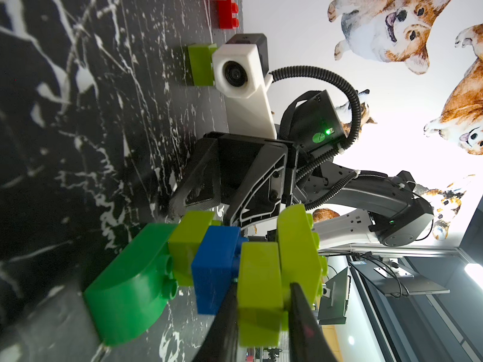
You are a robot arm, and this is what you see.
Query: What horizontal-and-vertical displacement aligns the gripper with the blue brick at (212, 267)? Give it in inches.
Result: Left by 1.0 inches; up by 0.2 inches
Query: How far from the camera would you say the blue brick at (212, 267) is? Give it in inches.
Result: About 4.0 inches
